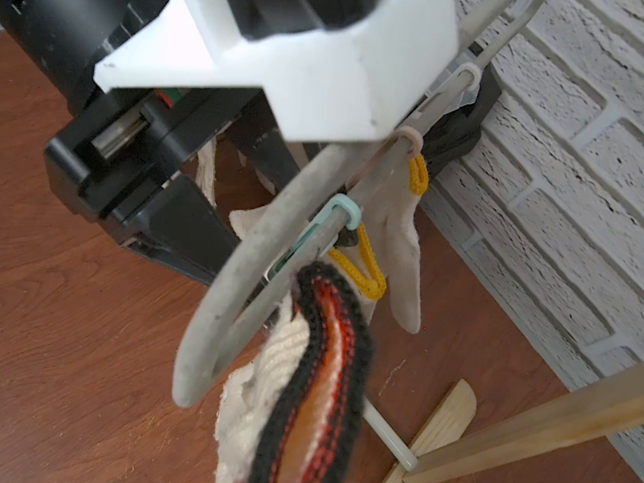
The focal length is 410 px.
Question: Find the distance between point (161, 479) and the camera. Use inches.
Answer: 12.7

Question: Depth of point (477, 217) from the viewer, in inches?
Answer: 21.4

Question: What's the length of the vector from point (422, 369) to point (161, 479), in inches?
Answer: 11.1

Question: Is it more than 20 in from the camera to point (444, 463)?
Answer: nope

